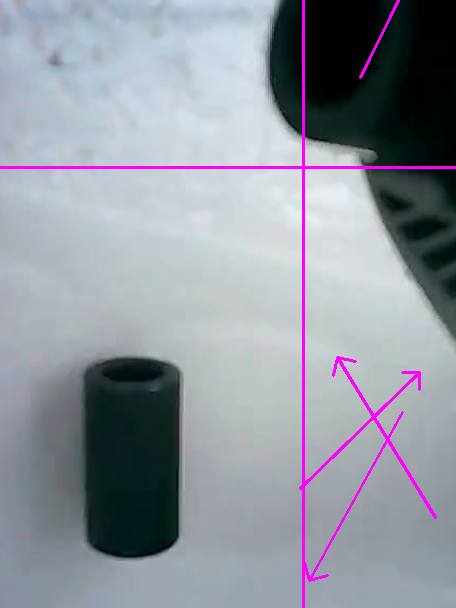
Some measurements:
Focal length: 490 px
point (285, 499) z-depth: 12cm.
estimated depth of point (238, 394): 11cm.
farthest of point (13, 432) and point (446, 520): Point (446, 520).
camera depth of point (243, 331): 11cm.
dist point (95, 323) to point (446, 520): 11cm.
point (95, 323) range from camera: 10cm.
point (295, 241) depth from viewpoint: 11cm.
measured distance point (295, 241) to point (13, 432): 7cm.
